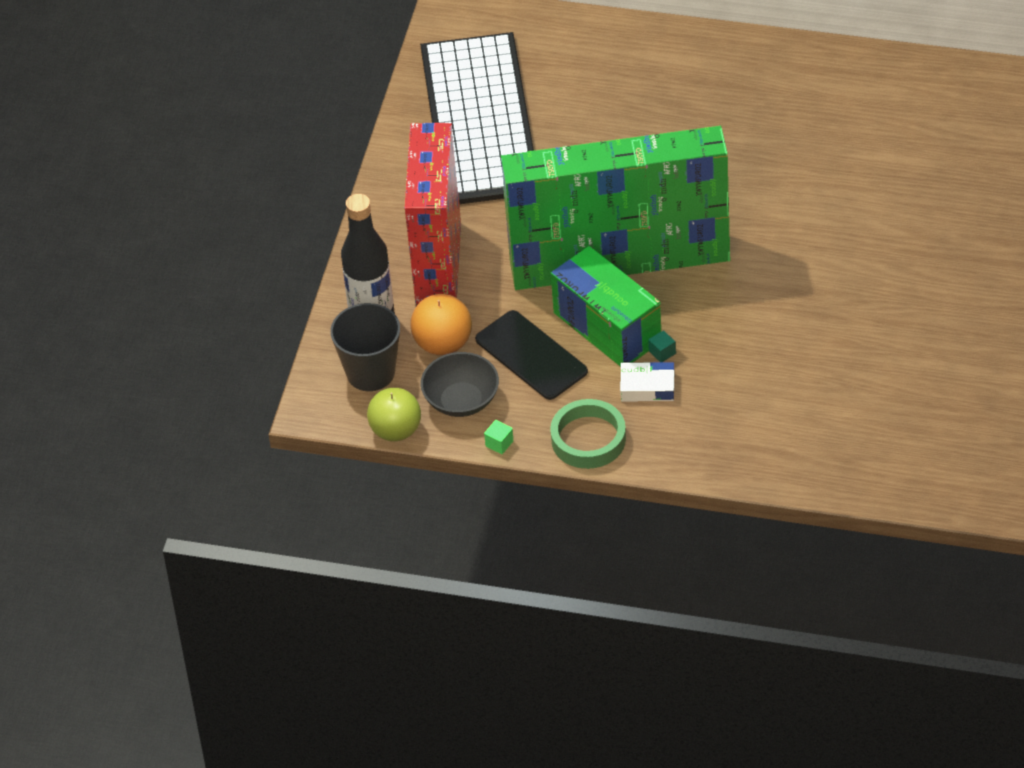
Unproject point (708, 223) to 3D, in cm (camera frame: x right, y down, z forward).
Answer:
(25.5, -20.8, 535.2)

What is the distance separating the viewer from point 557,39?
5.699 meters

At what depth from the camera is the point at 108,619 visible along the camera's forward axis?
5979 mm

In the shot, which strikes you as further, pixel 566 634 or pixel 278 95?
pixel 278 95

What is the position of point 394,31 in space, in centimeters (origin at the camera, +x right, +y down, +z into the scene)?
(-19.2, -57.5, 672.9)

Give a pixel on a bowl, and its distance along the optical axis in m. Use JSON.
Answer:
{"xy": [459, 383], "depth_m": 5.299}

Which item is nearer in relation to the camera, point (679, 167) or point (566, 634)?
point (566, 634)

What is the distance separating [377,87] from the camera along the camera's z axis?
21.810 ft

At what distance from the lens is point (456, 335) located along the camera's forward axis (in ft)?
17.361

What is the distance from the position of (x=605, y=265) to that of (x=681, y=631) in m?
0.702

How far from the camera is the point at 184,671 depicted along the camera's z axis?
5.910m

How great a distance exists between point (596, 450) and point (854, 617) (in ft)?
2.791

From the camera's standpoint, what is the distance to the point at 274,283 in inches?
251.38

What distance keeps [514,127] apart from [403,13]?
48.24 inches

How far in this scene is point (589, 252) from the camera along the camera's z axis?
5.330 metres

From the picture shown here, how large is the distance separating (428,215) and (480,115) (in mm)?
376

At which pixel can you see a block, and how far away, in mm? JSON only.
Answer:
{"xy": [662, 346], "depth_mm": 5292}

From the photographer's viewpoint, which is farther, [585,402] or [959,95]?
[959,95]

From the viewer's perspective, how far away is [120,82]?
21.944 ft
